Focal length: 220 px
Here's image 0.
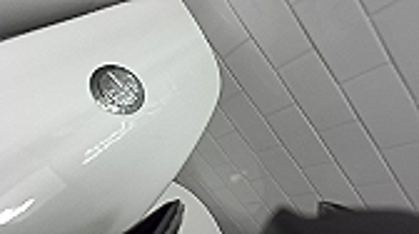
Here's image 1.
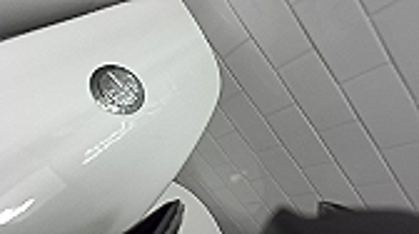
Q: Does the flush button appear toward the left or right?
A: left
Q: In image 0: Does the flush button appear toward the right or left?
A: left
